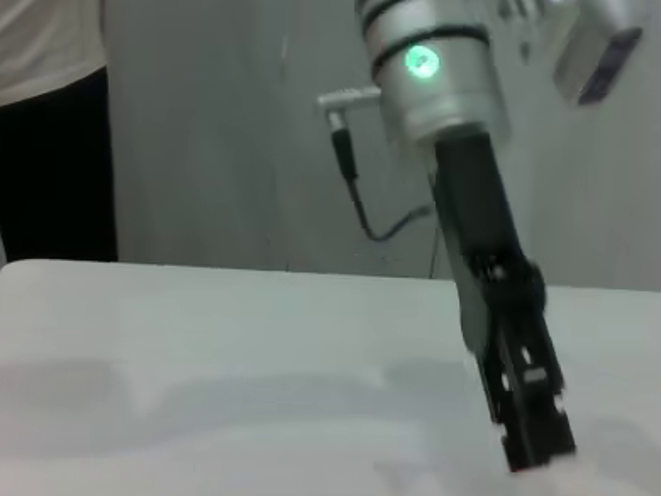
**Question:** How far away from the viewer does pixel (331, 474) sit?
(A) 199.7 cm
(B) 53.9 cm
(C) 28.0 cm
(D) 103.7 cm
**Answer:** B

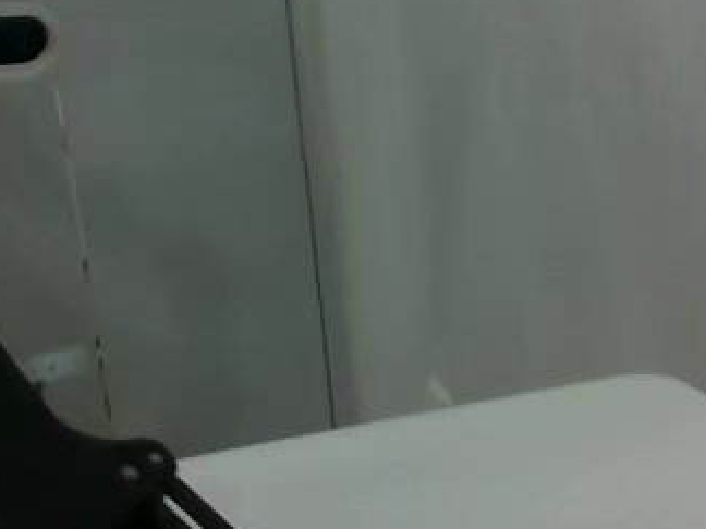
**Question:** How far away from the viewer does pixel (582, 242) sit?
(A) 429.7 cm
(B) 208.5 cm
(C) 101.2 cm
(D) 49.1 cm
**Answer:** C

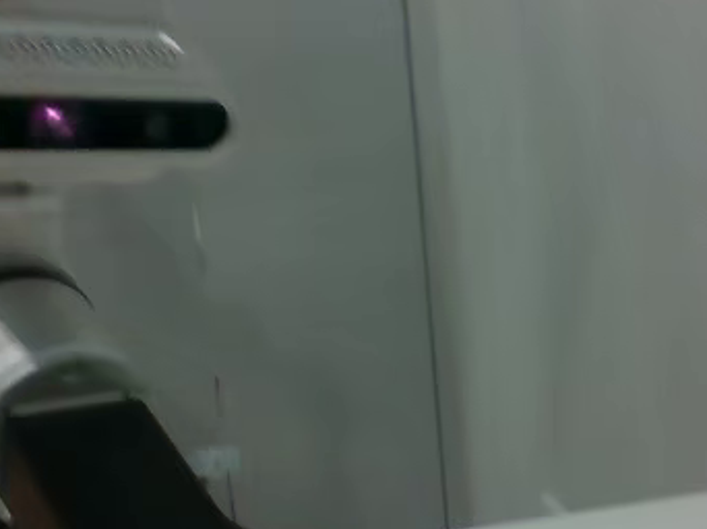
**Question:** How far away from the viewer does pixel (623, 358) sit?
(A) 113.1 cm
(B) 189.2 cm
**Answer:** A

